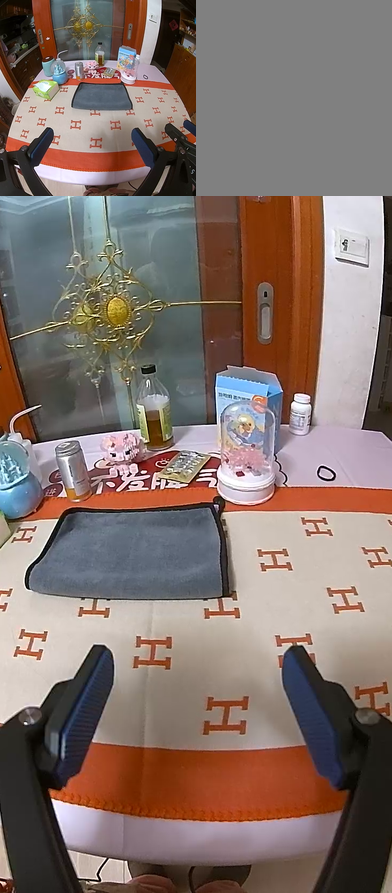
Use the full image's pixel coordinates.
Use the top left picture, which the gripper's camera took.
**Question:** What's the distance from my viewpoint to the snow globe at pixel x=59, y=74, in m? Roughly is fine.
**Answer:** About 0.52m.

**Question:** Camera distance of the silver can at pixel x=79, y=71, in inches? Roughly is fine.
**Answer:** About 21in.

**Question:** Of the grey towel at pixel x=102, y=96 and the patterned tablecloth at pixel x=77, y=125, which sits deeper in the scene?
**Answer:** The grey towel.

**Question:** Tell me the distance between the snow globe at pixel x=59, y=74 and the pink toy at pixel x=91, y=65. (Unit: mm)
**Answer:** About 224mm.

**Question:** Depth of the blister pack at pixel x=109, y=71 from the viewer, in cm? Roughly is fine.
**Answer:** About 65cm.

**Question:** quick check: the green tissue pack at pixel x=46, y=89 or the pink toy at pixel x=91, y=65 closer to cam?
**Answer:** The green tissue pack.

